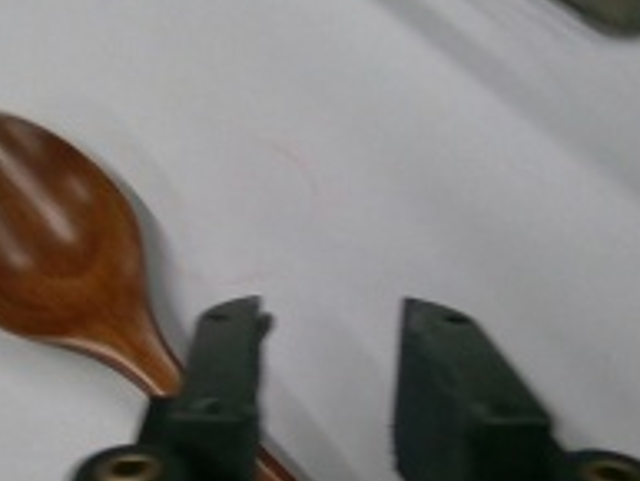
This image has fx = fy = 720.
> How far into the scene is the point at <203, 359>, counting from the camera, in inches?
~3.3 in
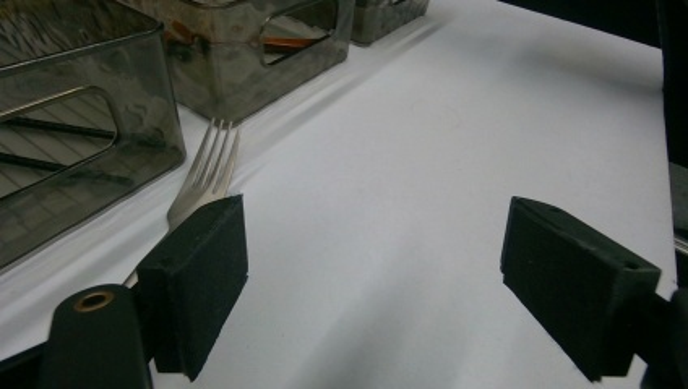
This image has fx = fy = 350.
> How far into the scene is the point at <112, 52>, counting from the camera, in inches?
~5.5 in
